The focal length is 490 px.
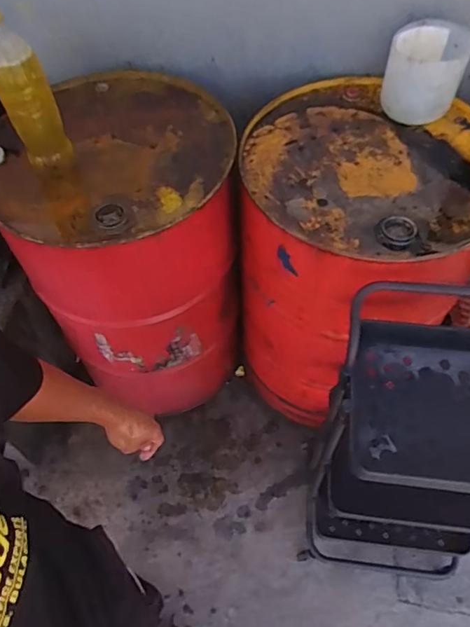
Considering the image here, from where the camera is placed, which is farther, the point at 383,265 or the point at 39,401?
the point at 383,265

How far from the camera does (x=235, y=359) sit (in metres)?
1.608

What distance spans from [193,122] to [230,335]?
0.647 meters

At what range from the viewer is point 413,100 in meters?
1.030

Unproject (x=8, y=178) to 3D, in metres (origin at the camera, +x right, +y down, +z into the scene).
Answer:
(-0.485, -0.288, 1.029)

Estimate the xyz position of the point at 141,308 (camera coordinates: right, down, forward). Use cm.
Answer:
(-20.9, -1.2, 109.8)

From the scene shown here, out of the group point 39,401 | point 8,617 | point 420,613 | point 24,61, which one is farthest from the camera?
point 420,613

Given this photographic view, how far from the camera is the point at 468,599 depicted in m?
1.314

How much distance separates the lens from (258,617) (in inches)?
52.11

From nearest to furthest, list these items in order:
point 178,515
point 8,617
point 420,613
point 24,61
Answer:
point 8,617
point 24,61
point 420,613
point 178,515

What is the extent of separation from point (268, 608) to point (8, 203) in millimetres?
1198

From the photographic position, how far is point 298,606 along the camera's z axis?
4.352 feet

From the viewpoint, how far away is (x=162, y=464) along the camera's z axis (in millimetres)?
1520

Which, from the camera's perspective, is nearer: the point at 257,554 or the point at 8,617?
the point at 8,617

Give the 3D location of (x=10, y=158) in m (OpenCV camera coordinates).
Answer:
(-0.489, -0.338, 1.047)

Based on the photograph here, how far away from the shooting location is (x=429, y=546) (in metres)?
1.248

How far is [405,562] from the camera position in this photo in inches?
52.61

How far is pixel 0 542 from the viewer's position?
0.951ft

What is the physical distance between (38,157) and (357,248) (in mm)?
642

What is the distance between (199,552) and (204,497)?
0.150 metres

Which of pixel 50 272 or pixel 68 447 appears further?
pixel 68 447

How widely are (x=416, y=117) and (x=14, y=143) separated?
91.8 centimetres

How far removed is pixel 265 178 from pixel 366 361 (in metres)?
0.418
